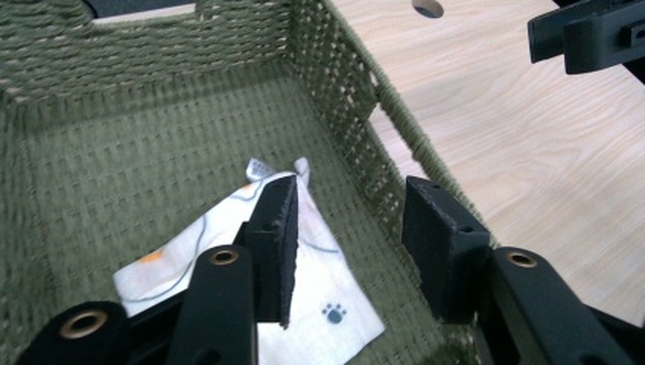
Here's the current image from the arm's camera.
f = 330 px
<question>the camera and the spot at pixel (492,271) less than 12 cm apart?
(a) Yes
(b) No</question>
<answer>(a)</answer>
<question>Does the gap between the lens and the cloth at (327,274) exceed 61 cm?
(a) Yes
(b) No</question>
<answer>(b)</answer>
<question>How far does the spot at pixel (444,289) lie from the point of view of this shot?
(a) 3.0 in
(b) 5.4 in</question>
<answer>(a)</answer>
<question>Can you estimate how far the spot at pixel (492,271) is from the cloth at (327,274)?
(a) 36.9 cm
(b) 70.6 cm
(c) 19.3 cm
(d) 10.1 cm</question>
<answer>(c)</answer>
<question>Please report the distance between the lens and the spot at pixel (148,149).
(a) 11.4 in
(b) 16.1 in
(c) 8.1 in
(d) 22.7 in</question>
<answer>(a)</answer>
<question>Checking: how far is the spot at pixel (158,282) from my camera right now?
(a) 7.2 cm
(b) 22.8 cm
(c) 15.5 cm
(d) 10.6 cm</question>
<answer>(b)</answer>
